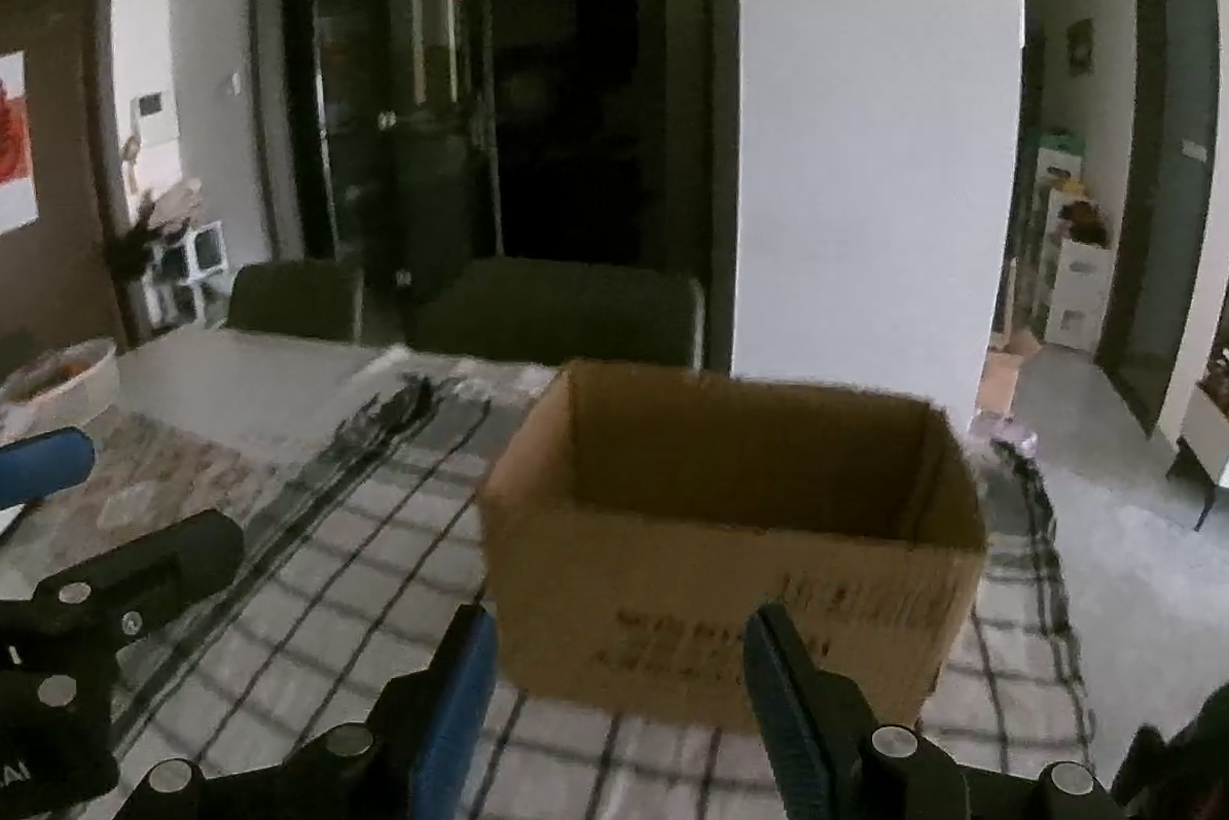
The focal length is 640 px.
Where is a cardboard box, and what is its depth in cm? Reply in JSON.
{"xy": [602, 605], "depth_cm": 29.2}
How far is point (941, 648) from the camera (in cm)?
25.5
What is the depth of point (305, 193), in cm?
180.2
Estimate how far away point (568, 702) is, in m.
0.347
